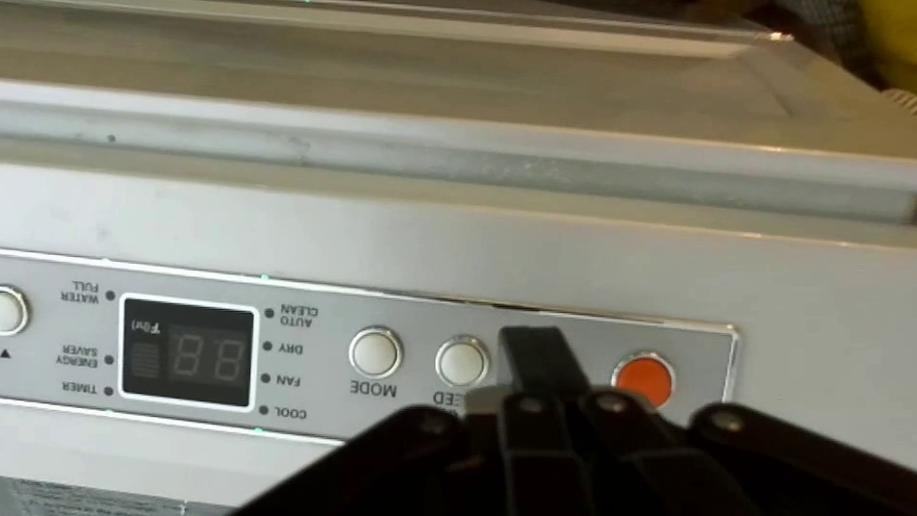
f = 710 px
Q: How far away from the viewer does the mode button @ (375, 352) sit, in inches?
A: 8.2 in
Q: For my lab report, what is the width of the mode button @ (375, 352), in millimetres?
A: 16 mm
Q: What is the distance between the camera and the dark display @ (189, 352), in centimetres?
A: 21.4 cm
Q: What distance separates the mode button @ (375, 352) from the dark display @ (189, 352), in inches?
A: 2.3 in
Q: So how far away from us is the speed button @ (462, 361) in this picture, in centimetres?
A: 20.6 cm
